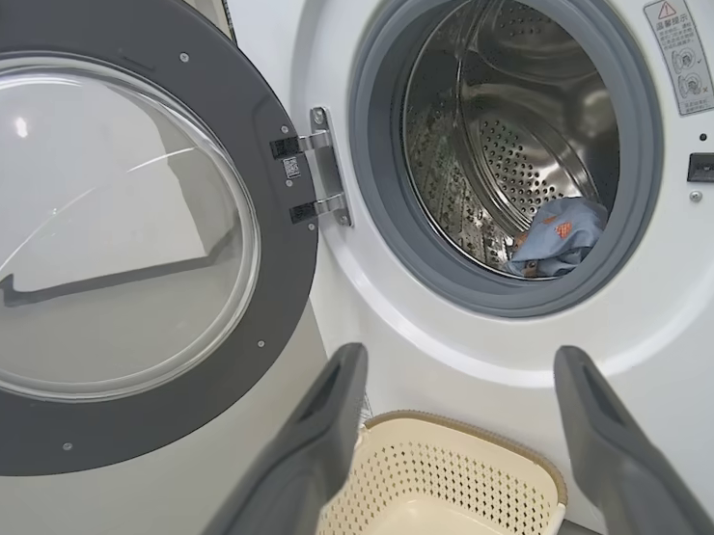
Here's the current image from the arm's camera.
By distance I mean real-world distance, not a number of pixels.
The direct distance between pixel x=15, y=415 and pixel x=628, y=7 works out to 56.1 centimeters.
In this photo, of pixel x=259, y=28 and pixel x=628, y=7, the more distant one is pixel x=259, y=28.
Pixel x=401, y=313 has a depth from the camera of 57.5 centimeters.
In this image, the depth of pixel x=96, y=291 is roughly 44.3 centimeters.
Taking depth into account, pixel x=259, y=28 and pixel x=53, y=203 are 25.2 centimeters apart.
